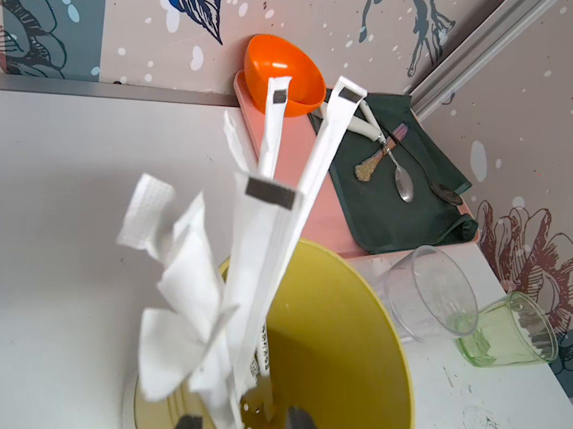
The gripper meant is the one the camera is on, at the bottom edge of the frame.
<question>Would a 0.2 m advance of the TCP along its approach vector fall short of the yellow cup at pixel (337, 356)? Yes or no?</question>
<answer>No.</answer>
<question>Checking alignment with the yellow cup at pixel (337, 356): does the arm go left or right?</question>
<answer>Confirmed: right.</answer>
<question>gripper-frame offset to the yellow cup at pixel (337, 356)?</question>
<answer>It's 0.055 m to the right, 0.081 m down and 0.100 m forward.</answer>
